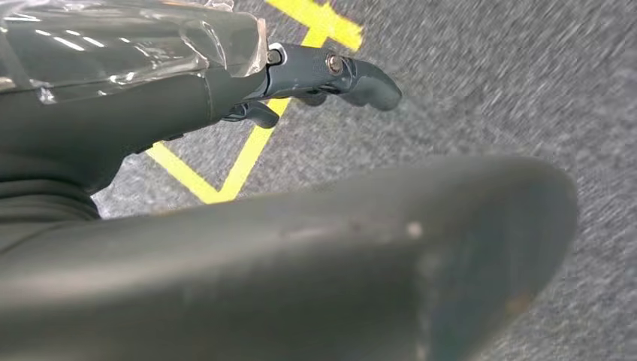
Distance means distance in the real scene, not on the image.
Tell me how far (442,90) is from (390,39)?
0.127 meters

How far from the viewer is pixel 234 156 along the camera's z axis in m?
0.685

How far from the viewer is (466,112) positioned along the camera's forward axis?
53.3 cm

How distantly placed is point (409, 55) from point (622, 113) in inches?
12.67

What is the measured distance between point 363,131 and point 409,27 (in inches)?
7.45

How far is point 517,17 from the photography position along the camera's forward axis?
49.5 cm

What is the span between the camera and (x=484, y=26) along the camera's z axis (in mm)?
511

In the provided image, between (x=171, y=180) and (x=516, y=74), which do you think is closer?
(x=516, y=74)

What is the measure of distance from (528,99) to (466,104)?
9.0 cm

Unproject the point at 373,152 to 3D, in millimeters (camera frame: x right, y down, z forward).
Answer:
(98, -57, 591)

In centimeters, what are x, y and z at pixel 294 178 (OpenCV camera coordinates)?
(-5.0, -1.0, 64.7)

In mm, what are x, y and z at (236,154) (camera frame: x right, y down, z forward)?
(-176, -61, 684)

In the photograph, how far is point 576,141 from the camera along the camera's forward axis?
19.24 inches

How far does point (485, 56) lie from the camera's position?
1.689 ft

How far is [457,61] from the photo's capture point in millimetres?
529

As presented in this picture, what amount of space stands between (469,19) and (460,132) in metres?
0.181

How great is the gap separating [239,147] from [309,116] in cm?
17.0

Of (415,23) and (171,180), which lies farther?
(171,180)

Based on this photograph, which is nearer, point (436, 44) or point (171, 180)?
point (436, 44)

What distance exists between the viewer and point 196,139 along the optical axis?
712mm

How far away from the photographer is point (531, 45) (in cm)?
49.3
